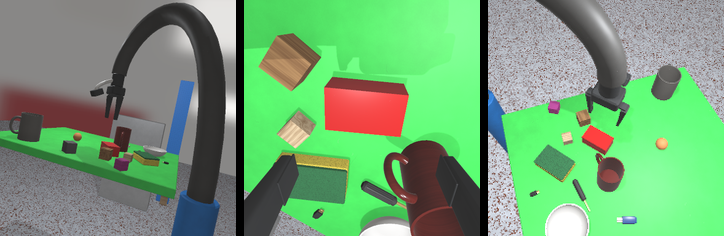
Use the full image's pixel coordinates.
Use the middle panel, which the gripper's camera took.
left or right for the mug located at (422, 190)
right
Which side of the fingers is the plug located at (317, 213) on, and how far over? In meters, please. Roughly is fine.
left 0.09 m
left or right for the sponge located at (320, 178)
left
